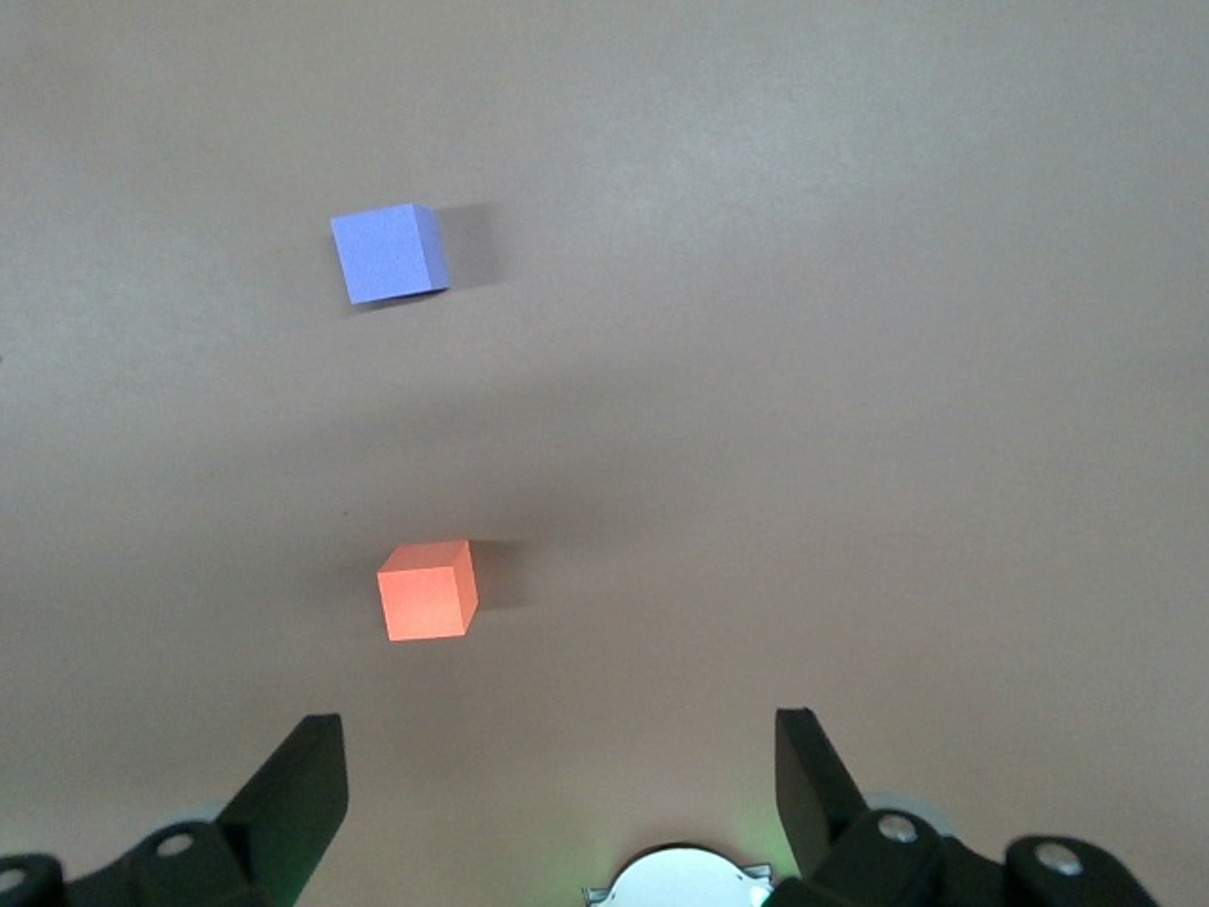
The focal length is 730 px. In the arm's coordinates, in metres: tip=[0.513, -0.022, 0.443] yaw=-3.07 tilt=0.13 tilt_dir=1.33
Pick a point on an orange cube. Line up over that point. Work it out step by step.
Orange cube: pixel (429, 592)
Where the gripper would land: (612, 397)
Gap right in the image ≈ -0.145 m
Gap up in the image ≈ -0.144 m
Image right, in the arm's axes = (cos(yaw), sin(yaw)) = (cos(-3.07), sin(-3.07)) = (-0.997, -0.072)
Image up, in the arm's axes = (-sin(yaw), cos(yaw)) = (0.072, -0.997)
Move = gap right · image right + gap up · image up = -0.145 · (-0.997, -0.072) + (-0.144) · (0.072, -0.997) = (0.134, 0.154) m
Goal = tip + move = (0.513, -0.022) + (0.134, 0.154) = (0.647, 0.132) m
Distance to move = √(0.134² + 0.154²) = 0.204 m
Lined up already (within 0.02 m)? 0.204 ≥ 0.02, so no
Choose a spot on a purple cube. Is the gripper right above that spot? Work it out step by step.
Purple cube: pixel (391, 256)
Where the gripper would land: (612, 397)
Gap right in the image ≈ -0.150 m
Gap up in the image ≈ 0.113 m
Image right, in the arm's axes = (cos(yaw), sin(yaw)) = (cos(-3.07), sin(-3.07)) = (-0.997, -0.072)
Image up, in the arm's axes = (-sin(yaw), cos(yaw)) = (0.072, -0.997)
Move = gap right · image right + gap up · image up = -0.150 · (-0.997, -0.072) + 0.113 · (0.072, -0.997) = (0.158, -0.102) m
Goal = tip + move = (0.513, -0.022) + (0.158, -0.102) = (0.671, -0.124) m
Distance to move = √(0.158² + (-0.102)²) = 0.188 m
Lined up (within 0.02 m)? 0.188 ≥ 0.02, so no
